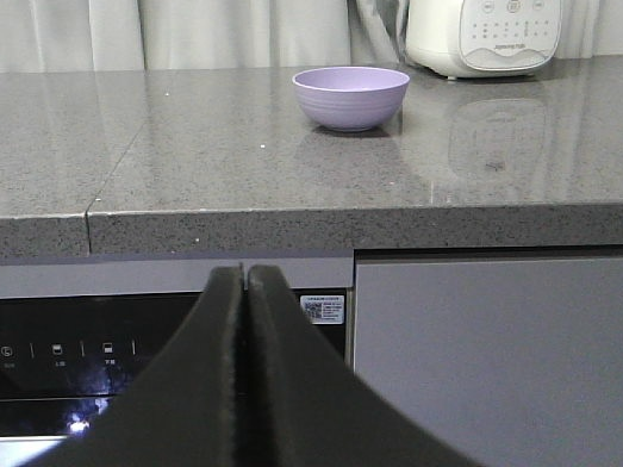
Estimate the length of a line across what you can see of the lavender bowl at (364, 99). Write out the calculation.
Actual span ≈ 11.6 cm
Opposite edges: (297, 99), (402, 99)
Apparent span = 402 - 297 = 105 px
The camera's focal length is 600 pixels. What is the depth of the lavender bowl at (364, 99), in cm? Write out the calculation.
Distance from the camera = focal length × actual span / apparent span = 600 × 11.6 / 105 = 66.3 cm
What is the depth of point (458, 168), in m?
0.575
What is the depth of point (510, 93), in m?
0.846
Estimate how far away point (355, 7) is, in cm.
108.6
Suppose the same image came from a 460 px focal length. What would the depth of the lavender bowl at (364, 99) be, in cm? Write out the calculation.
Distance from the camera = focal length × actual span / apparent span = 460 × 11.6 / 105 = 50.8 cm
